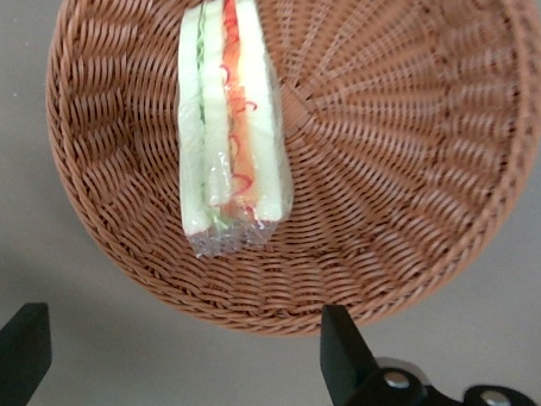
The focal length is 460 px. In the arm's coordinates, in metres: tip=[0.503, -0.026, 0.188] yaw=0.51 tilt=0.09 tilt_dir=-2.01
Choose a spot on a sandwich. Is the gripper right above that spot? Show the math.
Sandwich: at (232, 126)
Spot straight below the gripper: (205, 248)
Offset right in the picture ≈ 0.012 m
Offset up in the picture ≈ 0.054 m
Picture right, in the arm's axes = (cos(yaw), sin(yaw)) = (cos(0.51), sin(0.51)) = (0.873, 0.488)
Picture up, in the arm's axes = (-sin(yaw), cos(yaw)) = (-0.488, 0.873)
Move = offset right × picture right + offset up × picture up = 0.012 × (0.873, 0.488) + 0.054 × (-0.488, 0.873) = (-0.016, 0.053) m
Target = tip + move = (0.503, -0.026) + (-0.016, 0.053) = (0.487, 0.027) m
Length of the move = √((-0.016)² + 0.053²) = 0.055 m
Lined up (within 0.02 m)? 0.055 ≥ 0.02, so no
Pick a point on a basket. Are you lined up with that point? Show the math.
Basket: at (410, 50)
Spot straight below the gripper: (205, 248)
Offset right in the picture ≈ 0.122 m
Offset up in the picture ≈ 0.091 m
Picture right, in the arm's axes = (cos(yaw), sin(yaw)) = (cos(0.51), sin(0.51)) = (0.873, 0.488)
Picture up, in the arm's axes = (-sin(yaw), cos(yaw)) = (-0.488, 0.873)
Move = offset right × picture right + offset up × picture up = 0.122 × (0.873, 0.488) + 0.091 × (-0.488, 0.873) = (0.062, 0.139) m
Target = tip + move = (0.503, -0.026) + (0.062, 0.139) = (0.565, 0.113) m
Length of the move = √(0.062² + 0.139²) = 0.152 m
Lined up (within 0.02 m)? 0.152 ≥ 0.02, so no
